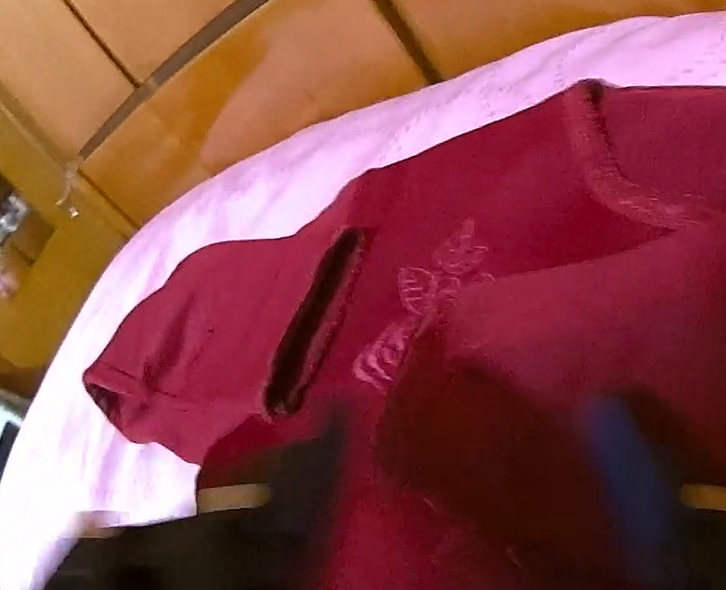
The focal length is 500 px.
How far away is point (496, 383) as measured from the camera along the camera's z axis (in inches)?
6.03

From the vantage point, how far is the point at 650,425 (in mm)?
88

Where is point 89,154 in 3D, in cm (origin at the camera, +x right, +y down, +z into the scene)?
(-49.4, -23.2, 77.8)

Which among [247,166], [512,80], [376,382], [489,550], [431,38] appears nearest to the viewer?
[489,550]

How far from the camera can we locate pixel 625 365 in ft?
0.42

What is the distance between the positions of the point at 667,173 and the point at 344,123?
29.7 cm

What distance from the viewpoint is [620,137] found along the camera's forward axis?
0.591ft

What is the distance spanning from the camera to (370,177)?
0.893 ft

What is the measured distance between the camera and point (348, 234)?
247mm

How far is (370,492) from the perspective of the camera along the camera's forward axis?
6.63 inches

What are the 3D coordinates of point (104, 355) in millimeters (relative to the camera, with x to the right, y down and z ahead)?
(-176, 40, 309)

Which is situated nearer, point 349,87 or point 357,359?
point 357,359

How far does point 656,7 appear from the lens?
27.0 centimetres

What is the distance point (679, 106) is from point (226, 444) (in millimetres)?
247

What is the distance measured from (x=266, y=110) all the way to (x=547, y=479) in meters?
0.51

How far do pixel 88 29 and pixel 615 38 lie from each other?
62.4 centimetres

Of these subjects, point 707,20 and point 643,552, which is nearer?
point 643,552

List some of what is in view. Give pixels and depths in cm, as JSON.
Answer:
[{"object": "narrow slit", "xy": [314, 326], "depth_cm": 23.0}]
